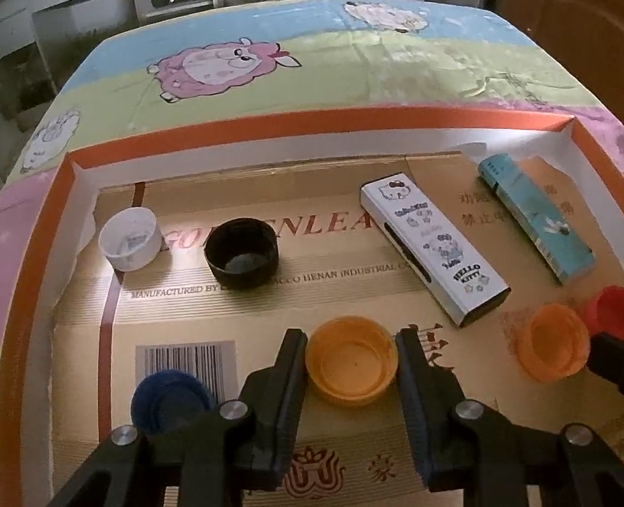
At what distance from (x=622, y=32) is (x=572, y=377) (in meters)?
0.671

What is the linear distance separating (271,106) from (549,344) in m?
0.210

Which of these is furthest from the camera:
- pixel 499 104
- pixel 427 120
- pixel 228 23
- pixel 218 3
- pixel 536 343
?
pixel 218 3

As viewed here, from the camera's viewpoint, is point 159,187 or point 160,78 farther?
point 160,78

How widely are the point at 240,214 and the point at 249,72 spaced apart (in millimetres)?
152

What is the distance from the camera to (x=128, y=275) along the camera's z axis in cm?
15.0

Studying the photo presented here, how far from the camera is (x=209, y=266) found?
0.139 m

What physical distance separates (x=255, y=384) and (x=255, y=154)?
0.405 ft

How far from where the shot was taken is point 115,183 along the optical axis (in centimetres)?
18.1

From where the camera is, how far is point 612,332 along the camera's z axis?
0.114 meters

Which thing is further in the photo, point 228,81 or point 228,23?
point 228,23

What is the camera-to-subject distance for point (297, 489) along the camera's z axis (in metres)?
0.103

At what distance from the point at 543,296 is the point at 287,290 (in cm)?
11.1

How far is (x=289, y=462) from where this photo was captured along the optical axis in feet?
0.244

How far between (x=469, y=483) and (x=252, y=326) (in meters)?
0.095

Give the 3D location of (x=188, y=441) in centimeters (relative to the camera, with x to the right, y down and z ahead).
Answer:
(-2.7, 4.0, 6.8)

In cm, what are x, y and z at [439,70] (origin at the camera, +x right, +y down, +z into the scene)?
(10.0, -15.0, 26.0)

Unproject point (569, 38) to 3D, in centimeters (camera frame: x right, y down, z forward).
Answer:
(52.2, -45.3, 52.5)

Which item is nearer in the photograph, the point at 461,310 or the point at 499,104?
the point at 461,310

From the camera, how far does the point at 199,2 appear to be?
1.198 m

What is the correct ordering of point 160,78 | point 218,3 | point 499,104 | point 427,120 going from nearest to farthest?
point 427,120 < point 499,104 < point 160,78 < point 218,3

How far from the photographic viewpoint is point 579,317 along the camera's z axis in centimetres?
12.6

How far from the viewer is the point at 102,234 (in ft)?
0.489
